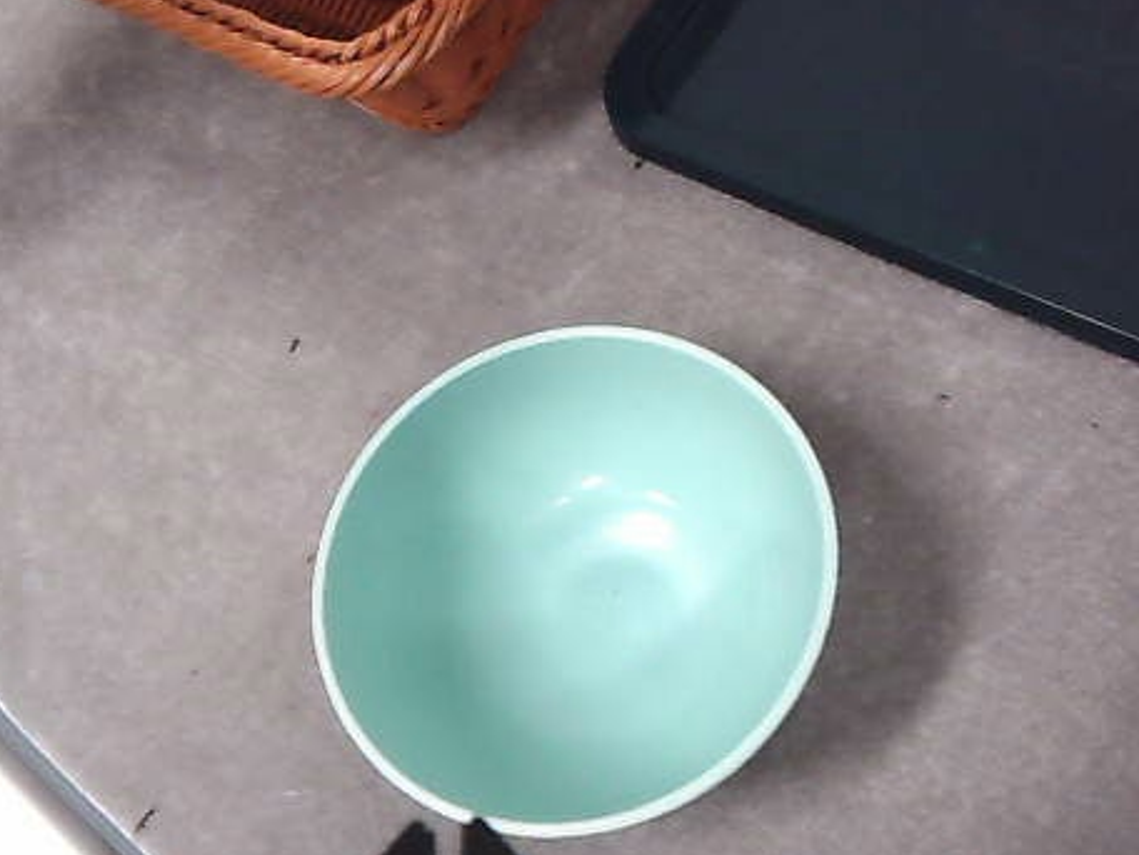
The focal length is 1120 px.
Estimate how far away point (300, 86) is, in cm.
32.5
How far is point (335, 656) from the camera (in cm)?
26.2
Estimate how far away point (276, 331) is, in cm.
37.6
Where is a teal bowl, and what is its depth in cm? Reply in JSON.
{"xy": [573, 578], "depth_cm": 30.1}
